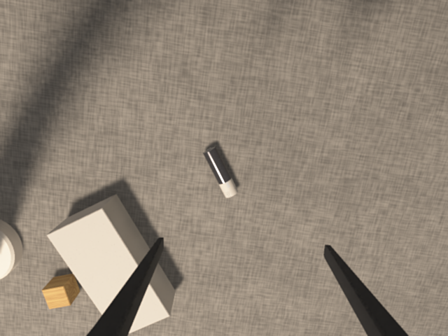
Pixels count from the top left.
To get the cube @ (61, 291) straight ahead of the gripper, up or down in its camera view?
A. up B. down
B
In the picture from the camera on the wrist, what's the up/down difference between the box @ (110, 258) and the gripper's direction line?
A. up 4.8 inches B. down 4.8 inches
B
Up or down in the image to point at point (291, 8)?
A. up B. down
A
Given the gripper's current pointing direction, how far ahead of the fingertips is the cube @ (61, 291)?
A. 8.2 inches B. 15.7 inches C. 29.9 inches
A
